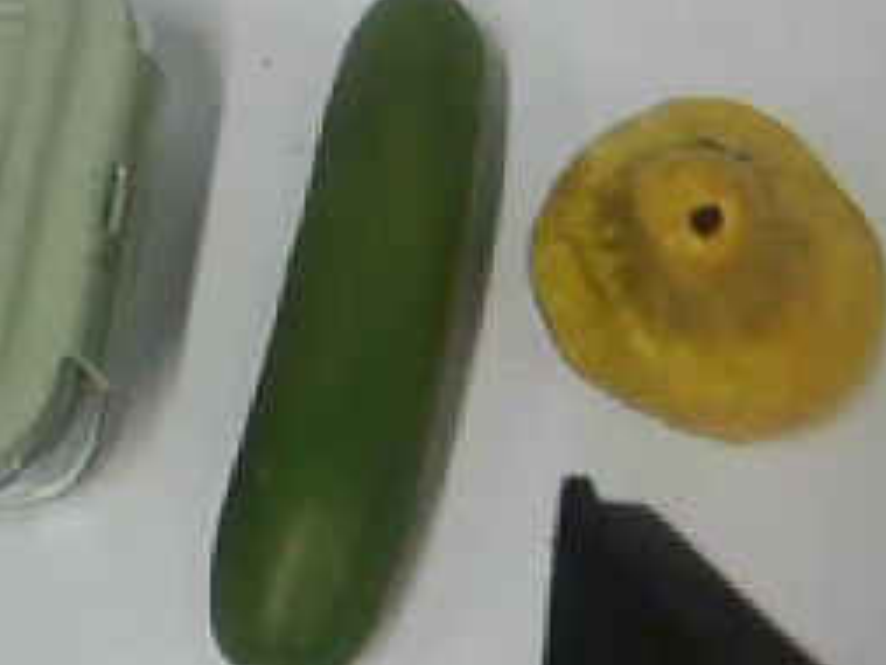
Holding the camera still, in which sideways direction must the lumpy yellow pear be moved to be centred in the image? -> left
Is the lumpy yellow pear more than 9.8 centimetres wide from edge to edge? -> No
